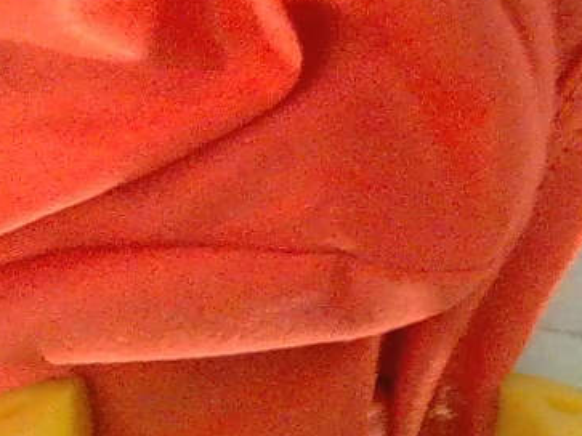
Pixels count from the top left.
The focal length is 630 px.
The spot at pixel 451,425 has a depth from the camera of 3.7 inches.
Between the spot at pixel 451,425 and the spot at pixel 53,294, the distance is 2.3 inches.
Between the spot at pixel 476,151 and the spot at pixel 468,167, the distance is 0.1 inches.
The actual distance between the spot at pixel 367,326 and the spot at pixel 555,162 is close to 1.2 inches.
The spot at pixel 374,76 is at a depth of 3.0 inches.
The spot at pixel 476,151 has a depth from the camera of 2.9 inches.
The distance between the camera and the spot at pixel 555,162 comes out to 3.1 inches.
